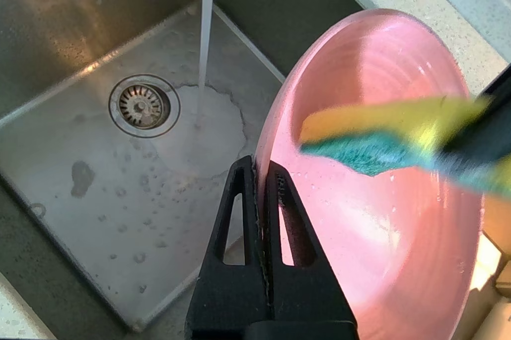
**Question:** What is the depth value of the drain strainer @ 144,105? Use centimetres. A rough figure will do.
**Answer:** Approximately 55 centimetres.

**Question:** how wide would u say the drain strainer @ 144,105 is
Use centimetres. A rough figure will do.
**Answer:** 12 centimetres wide.

